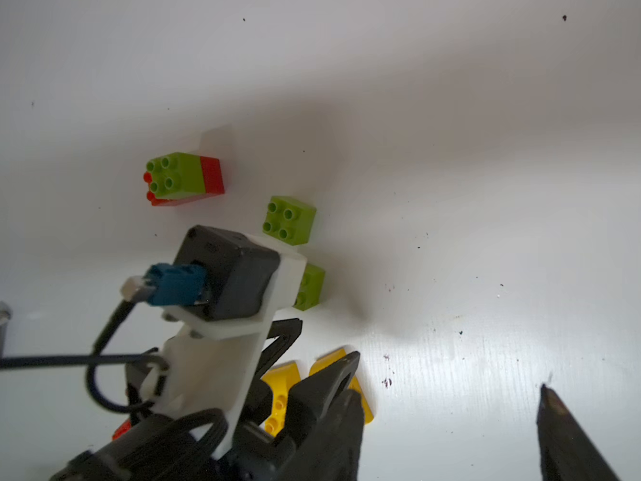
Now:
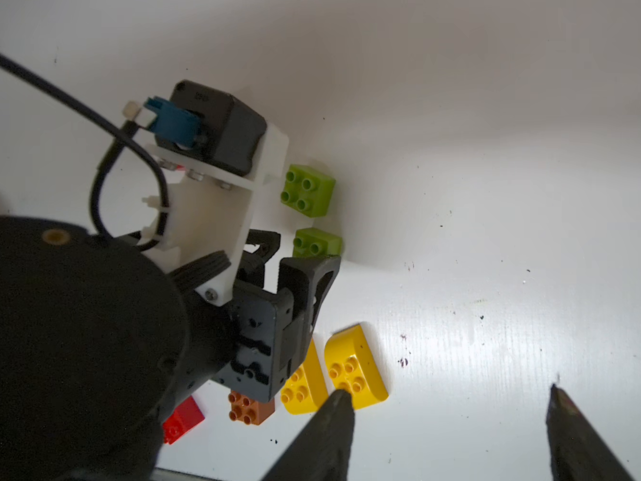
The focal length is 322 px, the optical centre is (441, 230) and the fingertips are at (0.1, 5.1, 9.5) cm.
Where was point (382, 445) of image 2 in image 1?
[370, 469]
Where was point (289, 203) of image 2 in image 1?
[272, 234]
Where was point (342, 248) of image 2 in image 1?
[324, 276]
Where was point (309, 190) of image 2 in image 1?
[290, 219]
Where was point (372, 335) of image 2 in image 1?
[355, 358]
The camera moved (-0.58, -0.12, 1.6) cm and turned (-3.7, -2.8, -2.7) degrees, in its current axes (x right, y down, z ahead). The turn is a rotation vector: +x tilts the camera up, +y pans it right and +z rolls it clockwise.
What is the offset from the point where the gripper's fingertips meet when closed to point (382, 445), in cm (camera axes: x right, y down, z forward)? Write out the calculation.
Same point in image 1: (370, 469)
Lens distortion: small, but non-square pixels can throw off triangulation
Estimated depth ~ 28.0 cm
Right of the camera ~ -5.2 cm
Down from the camera ~ 17.5 cm
From the fingertips = (right, down, depth) - fingertips = (-5.2, 17.5, 28.0) - (0.1, 5.1, 9.5) = (-5.3, 12.4, 18.5) cm
Would the fingertips close on that exact spot? no
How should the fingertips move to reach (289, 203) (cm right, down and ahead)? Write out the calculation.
Same point in image 1: (272, 234)
Lens distortion: small
Corrected for the turn = (272, 234) rotated by (3.7, 2.8, 2.7) degrees = (292, 206)
Disparity in x = 292 - 289 = 3 px, too small to triangulate
Estimated depth ~ 26.2 cm
Right of the camera ~ -12.4 cm
Down from the camera ~ -2.0 cm
From the fingertips = (right, down, depth) - fingertips = (-12.4, -2.0, 26.2) - (0.1, 5.1, 9.5) = (-12.5, -7.1, 16.7) cm
Would the fingertips close on that exact spot? no
